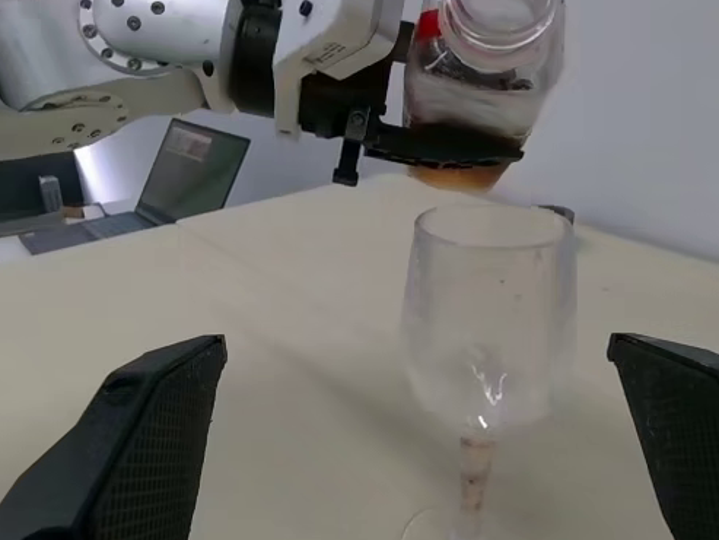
Distance of the point at (x=203, y=400) from the lens (inches)? Roughly 3.6 in.
So which is further, the point at (x=47, y=231) or the point at (x=484, y=102)? The point at (x=47, y=231).
distance camera the point at (x=145, y=405)
I need it in inches. Roughly 2.8 in.
From the camera's point of view, which is nearer: the point at (x=420, y=445) or the point at (x=201, y=15)? The point at (x=201, y=15).
Depth to the point at (x=559, y=10), please. I need it in inches. Roughly 8.7 in.
